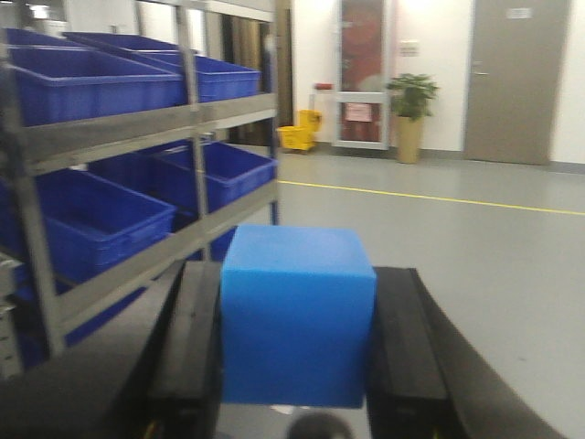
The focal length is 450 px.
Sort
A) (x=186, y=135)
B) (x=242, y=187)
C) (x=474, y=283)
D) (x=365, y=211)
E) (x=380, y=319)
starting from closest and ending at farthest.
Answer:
(x=380, y=319) < (x=186, y=135) < (x=242, y=187) < (x=474, y=283) < (x=365, y=211)

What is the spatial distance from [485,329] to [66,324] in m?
1.650

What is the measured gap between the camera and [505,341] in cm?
187.3

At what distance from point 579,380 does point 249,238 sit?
1977 millimetres

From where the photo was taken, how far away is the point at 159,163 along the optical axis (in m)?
1.785

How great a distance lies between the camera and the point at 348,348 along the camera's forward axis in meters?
0.100

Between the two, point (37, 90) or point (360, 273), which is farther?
point (37, 90)

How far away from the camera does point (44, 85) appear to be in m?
0.935

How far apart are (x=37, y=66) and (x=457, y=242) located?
8.018ft

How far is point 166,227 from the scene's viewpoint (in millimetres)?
1452

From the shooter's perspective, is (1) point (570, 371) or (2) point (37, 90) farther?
(1) point (570, 371)

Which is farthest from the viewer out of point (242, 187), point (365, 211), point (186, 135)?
point (365, 211)

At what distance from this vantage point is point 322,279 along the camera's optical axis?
3.79 inches

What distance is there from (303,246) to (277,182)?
200.7 cm

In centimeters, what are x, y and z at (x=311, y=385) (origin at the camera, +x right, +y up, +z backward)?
(0.7, -4.2, -10.4)

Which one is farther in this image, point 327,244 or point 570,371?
point 570,371

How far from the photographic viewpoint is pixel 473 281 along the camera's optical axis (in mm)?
2348

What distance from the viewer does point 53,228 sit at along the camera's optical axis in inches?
49.18

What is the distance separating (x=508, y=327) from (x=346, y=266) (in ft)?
7.078

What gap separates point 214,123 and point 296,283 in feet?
5.171

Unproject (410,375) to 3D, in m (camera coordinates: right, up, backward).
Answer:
(0.022, -0.030, -0.079)

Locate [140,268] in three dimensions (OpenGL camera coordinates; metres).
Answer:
(-0.424, -0.203, -1.361)

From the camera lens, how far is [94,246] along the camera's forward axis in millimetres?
1222
